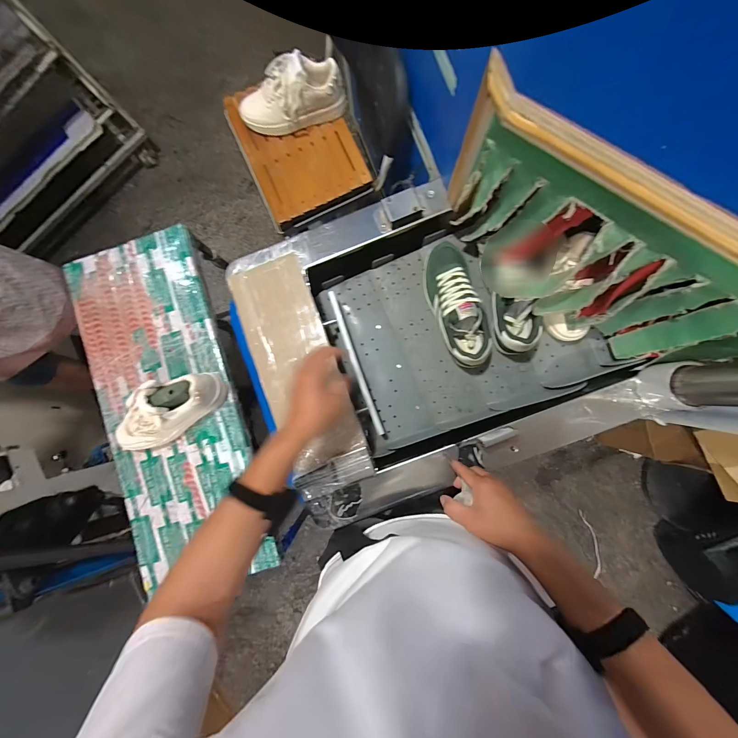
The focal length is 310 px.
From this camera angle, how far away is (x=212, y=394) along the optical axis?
68.0 centimetres

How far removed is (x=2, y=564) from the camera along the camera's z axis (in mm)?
673

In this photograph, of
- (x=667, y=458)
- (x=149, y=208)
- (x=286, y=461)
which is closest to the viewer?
(x=286, y=461)

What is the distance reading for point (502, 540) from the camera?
0.42 meters

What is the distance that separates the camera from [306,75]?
711mm

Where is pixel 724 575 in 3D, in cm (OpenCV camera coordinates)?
(124.5, 72.3, 109.6)

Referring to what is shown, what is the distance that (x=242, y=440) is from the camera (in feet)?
2.39

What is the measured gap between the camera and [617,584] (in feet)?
4.17

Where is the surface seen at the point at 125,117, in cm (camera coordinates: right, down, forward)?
(-97.9, -101.3, 126.4)

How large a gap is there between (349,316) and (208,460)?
465mm

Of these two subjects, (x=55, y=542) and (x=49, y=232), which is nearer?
(x=55, y=542)

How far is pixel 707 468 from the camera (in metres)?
0.88

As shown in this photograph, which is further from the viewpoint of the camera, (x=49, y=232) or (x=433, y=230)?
(x=49, y=232)

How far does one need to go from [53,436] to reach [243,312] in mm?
1122

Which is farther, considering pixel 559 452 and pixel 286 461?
pixel 559 452

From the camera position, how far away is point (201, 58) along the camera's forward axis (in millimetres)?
1559

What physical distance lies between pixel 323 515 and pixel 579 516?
121.8 centimetres

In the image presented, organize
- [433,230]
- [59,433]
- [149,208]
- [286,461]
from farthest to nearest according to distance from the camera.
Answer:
[149,208] > [59,433] > [433,230] > [286,461]

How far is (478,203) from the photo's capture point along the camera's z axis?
561 millimetres

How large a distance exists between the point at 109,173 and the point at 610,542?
2630mm

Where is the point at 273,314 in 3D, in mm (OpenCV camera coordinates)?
(-202, -115, 661)

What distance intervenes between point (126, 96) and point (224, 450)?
1705mm

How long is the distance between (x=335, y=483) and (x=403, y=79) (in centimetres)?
81.0
